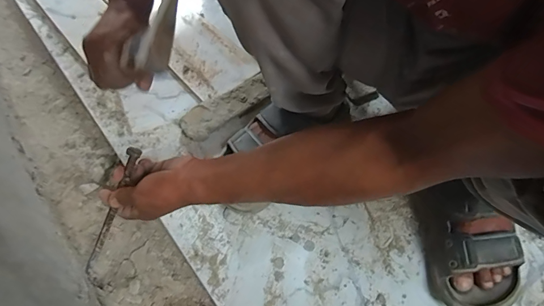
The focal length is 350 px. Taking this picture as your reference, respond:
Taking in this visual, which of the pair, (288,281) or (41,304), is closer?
(41,304)

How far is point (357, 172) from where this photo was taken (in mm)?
286

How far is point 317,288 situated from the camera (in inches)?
17.95

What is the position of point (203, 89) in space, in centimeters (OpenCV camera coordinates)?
(-11.9, -11.1, 60.6)

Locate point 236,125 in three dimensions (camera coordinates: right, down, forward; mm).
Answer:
(-60, -46, 578)

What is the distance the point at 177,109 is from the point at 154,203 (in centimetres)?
24.5

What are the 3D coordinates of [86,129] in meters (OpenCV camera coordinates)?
(-0.327, -0.042, 0.613)

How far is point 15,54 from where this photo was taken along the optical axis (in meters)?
0.689

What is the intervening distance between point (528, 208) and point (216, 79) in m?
0.496

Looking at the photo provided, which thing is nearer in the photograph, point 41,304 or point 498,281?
point 41,304

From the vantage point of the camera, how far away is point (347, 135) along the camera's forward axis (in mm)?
309

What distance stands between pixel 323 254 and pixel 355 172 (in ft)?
0.744

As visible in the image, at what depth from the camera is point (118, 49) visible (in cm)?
38.8

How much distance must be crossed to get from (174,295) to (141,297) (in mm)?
45

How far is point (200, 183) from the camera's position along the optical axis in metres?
0.373

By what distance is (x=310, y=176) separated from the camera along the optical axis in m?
0.306

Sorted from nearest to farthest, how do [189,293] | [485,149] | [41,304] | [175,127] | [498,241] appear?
[485,149] < [41,304] < [498,241] < [189,293] < [175,127]

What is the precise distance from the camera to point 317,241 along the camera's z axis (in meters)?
0.487

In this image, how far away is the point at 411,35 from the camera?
32.8cm

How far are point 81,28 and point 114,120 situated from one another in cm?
22.6

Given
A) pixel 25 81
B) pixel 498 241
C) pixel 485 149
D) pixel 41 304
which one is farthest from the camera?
pixel 25 81

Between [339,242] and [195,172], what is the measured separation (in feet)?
0.756

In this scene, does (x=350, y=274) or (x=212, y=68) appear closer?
(x=350, y=274)
